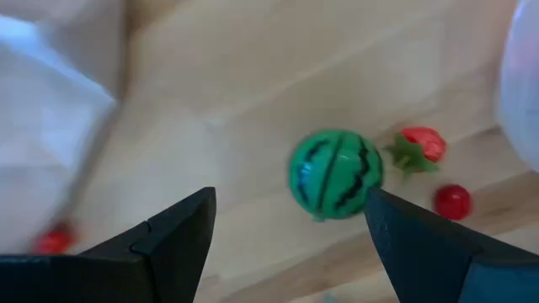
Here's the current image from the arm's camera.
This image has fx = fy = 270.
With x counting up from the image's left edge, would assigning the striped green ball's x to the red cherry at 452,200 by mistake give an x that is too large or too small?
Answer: Too small.
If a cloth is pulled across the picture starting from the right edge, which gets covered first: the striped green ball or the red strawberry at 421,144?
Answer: The red strawberry.
